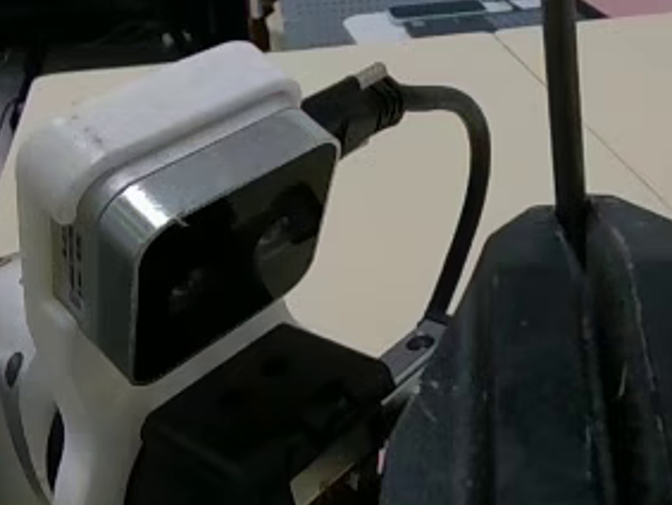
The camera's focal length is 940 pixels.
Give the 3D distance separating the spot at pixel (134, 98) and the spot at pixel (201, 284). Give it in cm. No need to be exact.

3 cm

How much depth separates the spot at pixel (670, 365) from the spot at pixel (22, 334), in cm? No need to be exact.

15 cm

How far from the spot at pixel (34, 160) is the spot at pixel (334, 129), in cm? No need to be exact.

5 cm

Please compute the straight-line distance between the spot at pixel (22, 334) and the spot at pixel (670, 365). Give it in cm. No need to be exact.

18 cm

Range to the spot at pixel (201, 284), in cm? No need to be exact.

15 cm

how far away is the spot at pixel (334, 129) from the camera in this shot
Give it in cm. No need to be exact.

18 cm

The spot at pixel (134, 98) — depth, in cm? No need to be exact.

15 cm

